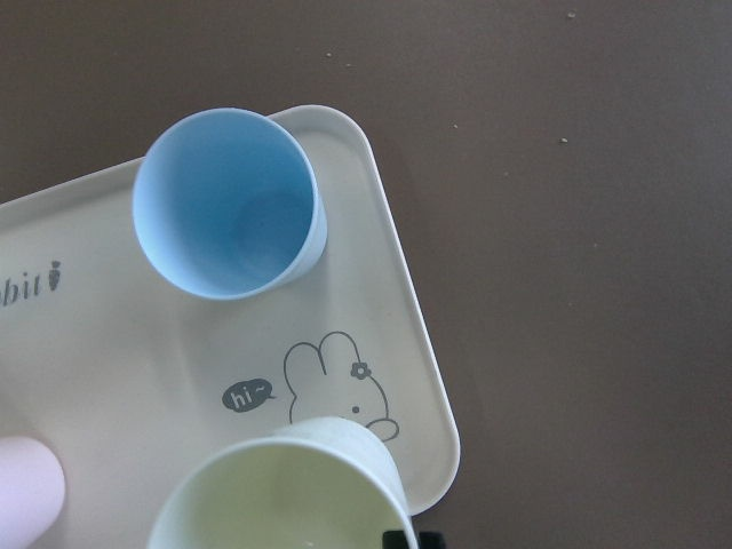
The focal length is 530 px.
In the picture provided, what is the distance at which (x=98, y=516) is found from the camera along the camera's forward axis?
292mm

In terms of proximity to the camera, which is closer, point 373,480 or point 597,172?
point 373,480

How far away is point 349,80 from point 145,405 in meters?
0.214

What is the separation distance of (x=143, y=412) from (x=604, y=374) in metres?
0.249

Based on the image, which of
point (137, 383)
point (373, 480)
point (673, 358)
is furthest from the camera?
point (137, 383)

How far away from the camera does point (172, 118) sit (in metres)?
0.305

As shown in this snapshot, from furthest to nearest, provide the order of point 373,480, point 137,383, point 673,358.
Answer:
point 137,383 → point 673,358 → point 373,480

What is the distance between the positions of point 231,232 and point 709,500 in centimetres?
28.3

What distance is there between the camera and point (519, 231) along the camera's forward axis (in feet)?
0.927

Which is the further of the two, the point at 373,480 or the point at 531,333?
the point at 531,333

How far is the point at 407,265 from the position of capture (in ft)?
0.941

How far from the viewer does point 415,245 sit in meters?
0.287

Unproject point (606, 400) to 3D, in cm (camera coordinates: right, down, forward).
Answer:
(12.3, 6.6, 27.3)

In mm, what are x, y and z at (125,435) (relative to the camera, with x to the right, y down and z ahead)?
(-135, 90, 294)

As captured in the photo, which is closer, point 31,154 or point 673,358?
point 673,358

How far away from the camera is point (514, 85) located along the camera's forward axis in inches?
11.33

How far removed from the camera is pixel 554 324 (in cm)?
27.8

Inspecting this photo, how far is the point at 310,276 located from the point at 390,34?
0.142 meters

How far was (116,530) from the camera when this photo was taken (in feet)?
0.954

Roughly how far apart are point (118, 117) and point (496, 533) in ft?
1.022

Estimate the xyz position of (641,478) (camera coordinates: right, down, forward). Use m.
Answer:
(0.139, 0.105, 0.268)

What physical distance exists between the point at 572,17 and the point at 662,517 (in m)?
0.266

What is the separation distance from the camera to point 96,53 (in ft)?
1.023
